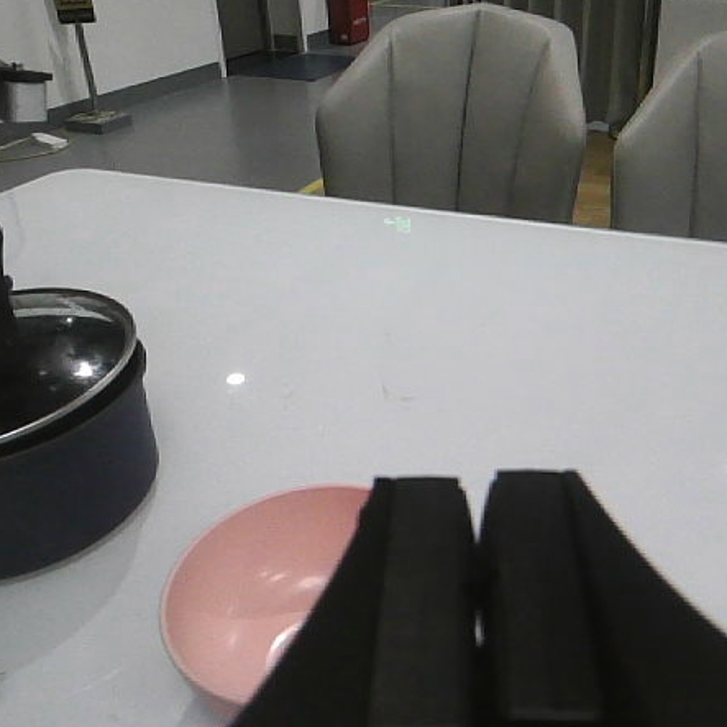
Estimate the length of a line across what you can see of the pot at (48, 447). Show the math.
True size ≈ 17.5 cm
Edge pixels: (47, 289), (47, 565)
Apparent size = 565 − 289 = 276 px
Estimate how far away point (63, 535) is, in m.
0.45
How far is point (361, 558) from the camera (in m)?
0.09
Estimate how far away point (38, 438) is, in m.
0.43
